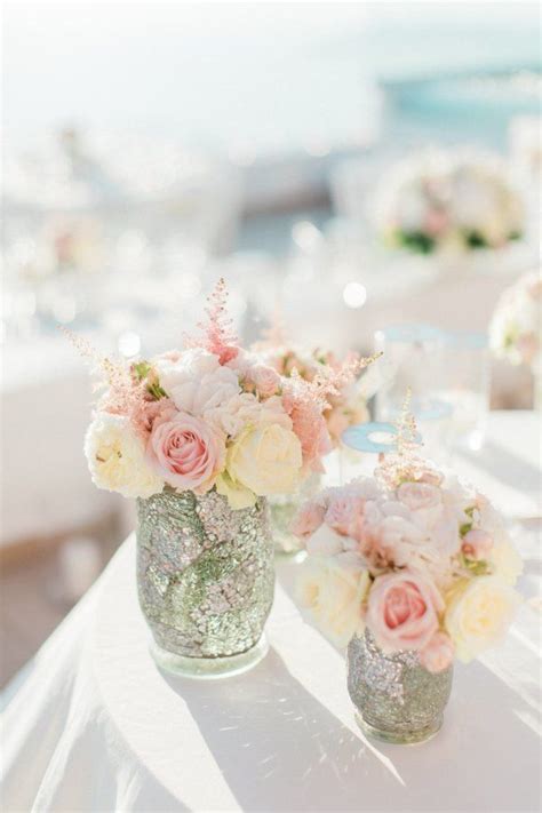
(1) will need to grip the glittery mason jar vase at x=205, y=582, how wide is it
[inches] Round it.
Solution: 4 in
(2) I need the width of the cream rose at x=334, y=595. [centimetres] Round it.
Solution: 6 cm
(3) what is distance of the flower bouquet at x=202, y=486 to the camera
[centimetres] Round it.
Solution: 108 cm
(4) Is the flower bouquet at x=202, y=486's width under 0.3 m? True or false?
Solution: true
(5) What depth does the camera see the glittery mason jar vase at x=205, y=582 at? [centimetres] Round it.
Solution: 113 cm
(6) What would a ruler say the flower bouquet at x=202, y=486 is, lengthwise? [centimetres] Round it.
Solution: 29 cm
